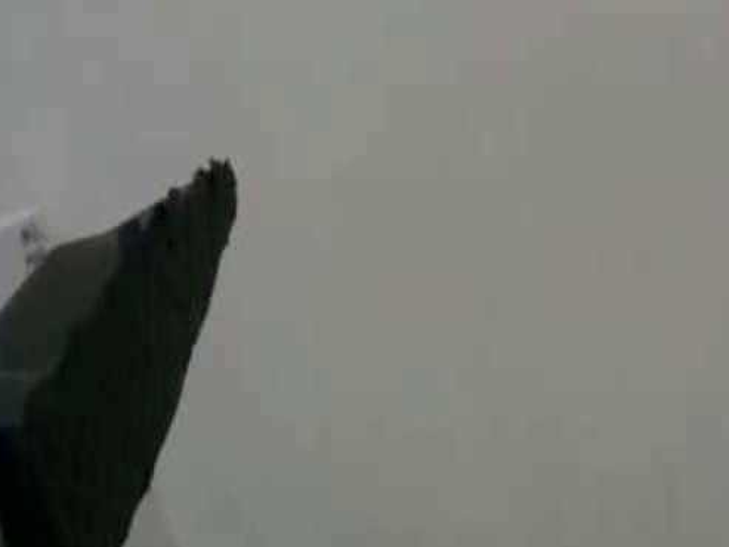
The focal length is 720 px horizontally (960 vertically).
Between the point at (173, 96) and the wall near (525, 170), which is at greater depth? Looks like the point at (173, 96).
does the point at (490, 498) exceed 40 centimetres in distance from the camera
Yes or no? Yes
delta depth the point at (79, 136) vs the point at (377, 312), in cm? Roughly 11.3 centimetres farther from the camera.
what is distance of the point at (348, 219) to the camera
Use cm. 70.5 centimetres or so.
